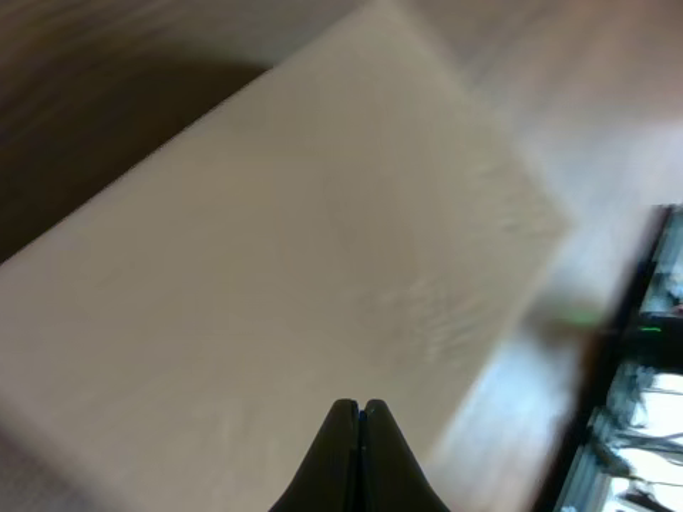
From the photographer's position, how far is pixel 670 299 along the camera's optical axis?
21.32 inches

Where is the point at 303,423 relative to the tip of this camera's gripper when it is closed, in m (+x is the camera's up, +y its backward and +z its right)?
(-0.022, -0.060, -0.016)

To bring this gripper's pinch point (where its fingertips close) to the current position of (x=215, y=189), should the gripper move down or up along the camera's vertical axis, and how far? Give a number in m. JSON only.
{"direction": "up", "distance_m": 0.055}

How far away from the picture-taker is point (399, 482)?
6.0 centimetres

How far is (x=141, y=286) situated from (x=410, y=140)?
117 mm

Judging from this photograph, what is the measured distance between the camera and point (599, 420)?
1.531ft

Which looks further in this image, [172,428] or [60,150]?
[60,150]

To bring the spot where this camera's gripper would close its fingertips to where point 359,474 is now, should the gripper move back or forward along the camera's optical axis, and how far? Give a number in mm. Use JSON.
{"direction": "back", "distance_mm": 26}

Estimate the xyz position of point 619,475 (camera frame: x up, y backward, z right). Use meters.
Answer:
(-0.237, -0.478, 0.300)

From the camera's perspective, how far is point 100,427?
0.13 meters

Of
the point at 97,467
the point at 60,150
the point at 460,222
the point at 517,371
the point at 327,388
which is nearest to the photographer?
the point at 97,467

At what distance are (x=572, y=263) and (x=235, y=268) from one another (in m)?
0.41

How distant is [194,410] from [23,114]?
0.510ft

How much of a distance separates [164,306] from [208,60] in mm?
163

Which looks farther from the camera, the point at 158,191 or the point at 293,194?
the point at 293,194

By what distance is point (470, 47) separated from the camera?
36.9cm

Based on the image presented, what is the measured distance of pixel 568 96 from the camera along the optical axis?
453 millimetres

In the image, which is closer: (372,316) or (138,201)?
(138,201)

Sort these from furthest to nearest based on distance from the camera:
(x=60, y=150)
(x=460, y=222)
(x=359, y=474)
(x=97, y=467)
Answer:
(x=60, y=150) → (x=460, y=222) → (x=97, y=467) → (x=359, y=474)

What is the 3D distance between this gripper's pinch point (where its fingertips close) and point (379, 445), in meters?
0.02

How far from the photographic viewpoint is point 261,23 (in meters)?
0.27

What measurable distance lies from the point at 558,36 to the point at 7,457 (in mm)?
526

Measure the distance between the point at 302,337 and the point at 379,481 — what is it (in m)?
0.10

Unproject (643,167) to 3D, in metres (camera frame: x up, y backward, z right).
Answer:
(0.112, -0.558, 0.380)

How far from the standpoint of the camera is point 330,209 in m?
0.17

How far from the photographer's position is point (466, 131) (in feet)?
0.66

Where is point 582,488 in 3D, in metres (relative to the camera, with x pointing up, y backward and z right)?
(-0.238, -0.455, 0.246)
